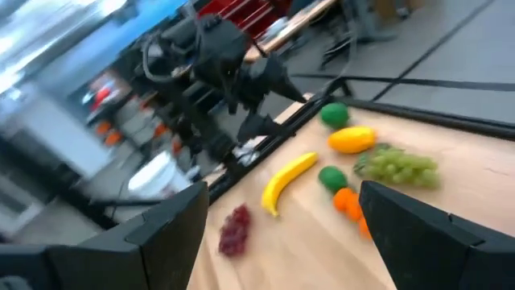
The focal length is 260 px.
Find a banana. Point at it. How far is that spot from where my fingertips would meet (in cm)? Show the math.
Where the fingertips would meet: at (283, 191), depth ≈ 10.9 cm
Banana: at (299, 165), depth ≈ 63.2 cm
Forward = object depth - fingertip depth = 63.2 - 10.9 = 52.3 cm
Right of the fingertips ≈ 8.9 cm
Down from the fingertips ≈ 2.7 cm
Total distance = √(forward² + right² + down²) = √(52.3² + 8.9² + 2.7²) = 53.1 cm
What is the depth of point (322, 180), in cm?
52.2
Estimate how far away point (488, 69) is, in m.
1.72
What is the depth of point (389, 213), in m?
0.09
